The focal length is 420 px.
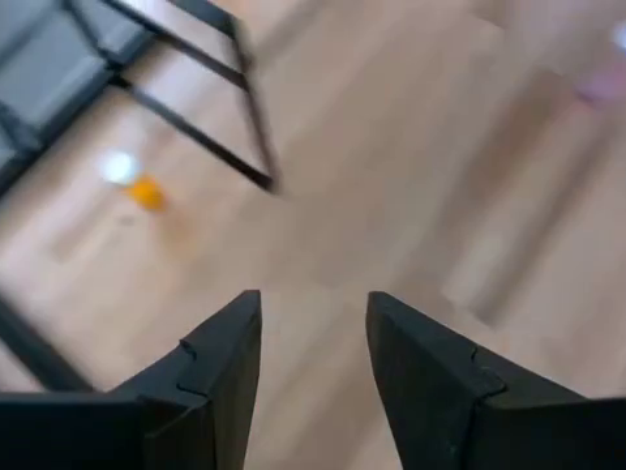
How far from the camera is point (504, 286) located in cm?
34.0

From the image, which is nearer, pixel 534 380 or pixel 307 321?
pixel 534 380

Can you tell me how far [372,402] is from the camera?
0.320m

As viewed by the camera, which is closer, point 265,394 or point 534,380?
point 534,380

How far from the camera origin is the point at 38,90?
16.16 inches

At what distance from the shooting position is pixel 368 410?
318 mm

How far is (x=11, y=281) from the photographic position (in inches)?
13.95

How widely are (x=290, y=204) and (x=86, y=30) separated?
0.248 m

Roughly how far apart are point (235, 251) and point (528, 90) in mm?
298

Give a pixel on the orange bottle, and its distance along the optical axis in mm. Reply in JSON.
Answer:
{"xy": [144, 195], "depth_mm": 347}

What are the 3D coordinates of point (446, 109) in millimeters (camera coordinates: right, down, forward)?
(120, -113, 390)

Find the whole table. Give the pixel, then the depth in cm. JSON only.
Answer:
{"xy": [541, 235], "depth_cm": 35.1}

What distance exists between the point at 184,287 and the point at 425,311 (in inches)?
7.80

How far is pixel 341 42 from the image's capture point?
0.417m

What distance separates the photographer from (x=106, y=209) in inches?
14.73

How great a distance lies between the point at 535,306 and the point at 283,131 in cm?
25.5

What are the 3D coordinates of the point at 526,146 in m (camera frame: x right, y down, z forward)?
(0.182, -0.076, 0.375)

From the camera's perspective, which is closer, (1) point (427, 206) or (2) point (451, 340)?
(2) point (451, 340)

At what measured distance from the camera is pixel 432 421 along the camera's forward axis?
7.3 cm
